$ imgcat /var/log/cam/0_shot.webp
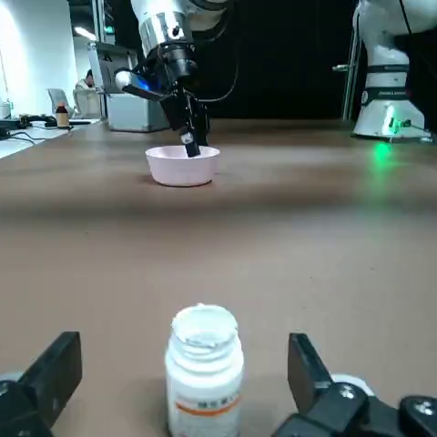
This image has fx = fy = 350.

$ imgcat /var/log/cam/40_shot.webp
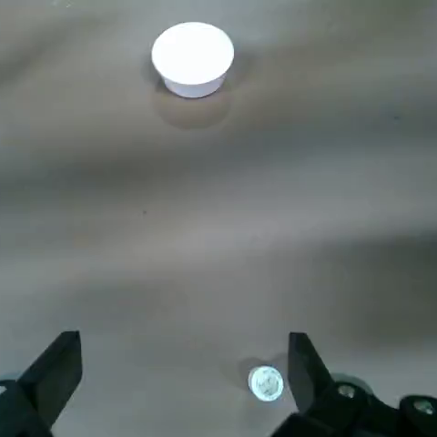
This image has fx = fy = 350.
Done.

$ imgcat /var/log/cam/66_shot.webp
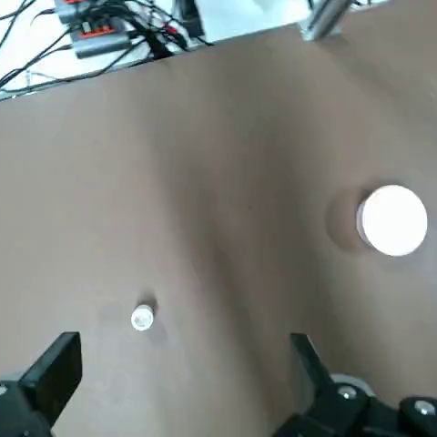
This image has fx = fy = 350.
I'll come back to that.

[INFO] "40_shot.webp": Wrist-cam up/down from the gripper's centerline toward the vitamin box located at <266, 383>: Down
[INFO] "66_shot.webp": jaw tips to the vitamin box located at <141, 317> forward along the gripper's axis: 37.6 centimeters
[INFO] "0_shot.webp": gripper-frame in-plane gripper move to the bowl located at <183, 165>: 3.2 centimeters to the left; 8.9 centimeters up
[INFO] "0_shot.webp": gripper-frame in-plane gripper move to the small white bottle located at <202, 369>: 0.7 centimeters to the right; 0.5 centimeters down
